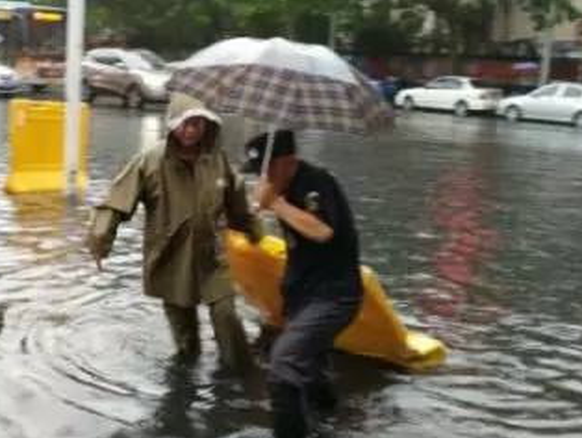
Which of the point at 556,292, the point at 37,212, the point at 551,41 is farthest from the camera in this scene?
the point at 551,41

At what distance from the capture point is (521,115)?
125 feet

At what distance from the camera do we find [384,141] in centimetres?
2445

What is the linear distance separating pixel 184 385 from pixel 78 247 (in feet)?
13.2

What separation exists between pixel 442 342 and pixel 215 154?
2.20m

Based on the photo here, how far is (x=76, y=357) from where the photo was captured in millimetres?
6648

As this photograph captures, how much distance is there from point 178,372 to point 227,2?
43.6 meters

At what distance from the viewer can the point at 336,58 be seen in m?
5.72

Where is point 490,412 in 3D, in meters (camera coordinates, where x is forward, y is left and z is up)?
(6.08, -0.99, -0.97)

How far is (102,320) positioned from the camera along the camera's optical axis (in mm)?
7519

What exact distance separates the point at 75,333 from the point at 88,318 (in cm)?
39

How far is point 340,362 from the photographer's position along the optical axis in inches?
271

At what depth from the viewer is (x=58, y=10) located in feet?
149

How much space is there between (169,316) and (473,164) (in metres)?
14.8

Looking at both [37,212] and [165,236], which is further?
[37,212]

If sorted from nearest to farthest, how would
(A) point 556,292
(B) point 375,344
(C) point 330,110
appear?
(C) point 330,110 → (B) point 375,344 → (A) point 556,292

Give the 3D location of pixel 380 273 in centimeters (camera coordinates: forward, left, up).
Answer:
(972, -72, -44)

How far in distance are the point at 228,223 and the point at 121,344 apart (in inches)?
47.5

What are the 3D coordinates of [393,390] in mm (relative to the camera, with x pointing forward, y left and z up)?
(6403, -542, -906)

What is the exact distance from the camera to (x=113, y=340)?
7043 mm

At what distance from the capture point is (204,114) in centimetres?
563

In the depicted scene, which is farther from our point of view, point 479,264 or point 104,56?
point 104,56

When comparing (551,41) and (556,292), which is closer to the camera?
(556,292)
